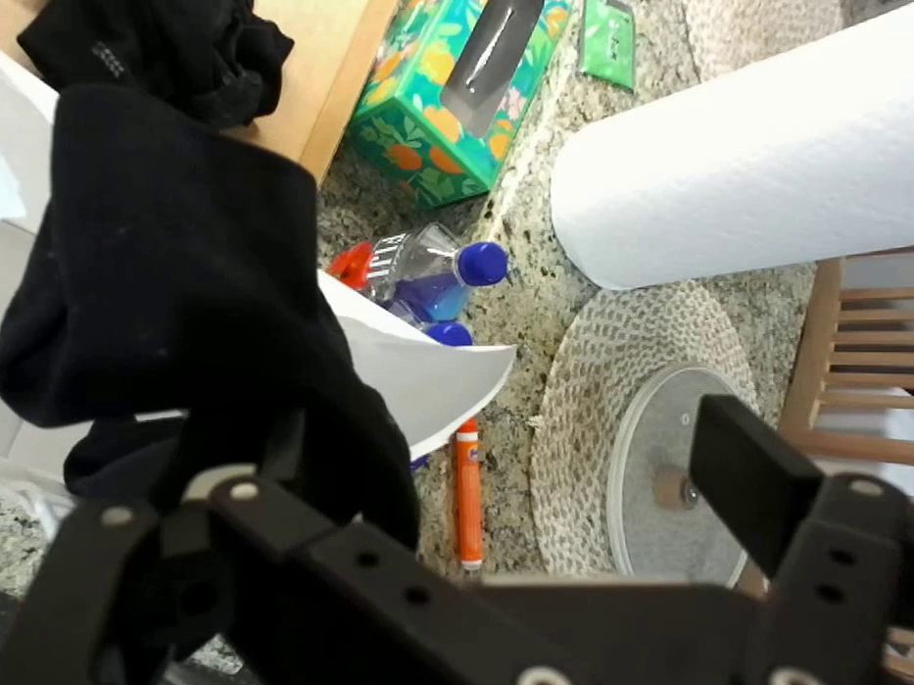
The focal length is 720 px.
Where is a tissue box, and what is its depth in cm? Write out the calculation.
Pixel: (466, 52)
Edges: (379, 50), (523, 115)
Apparent size = sqrt((523 - 379)^2 + (115 - 50)^2) = 158 px
True size ≈ 13.8 cm
Depth = focal length * true size / apparent size = 720 * 13.8 / 158 = 62.9 cm
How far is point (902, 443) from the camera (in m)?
1.25
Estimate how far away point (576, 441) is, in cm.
62.8
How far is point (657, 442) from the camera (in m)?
0.67
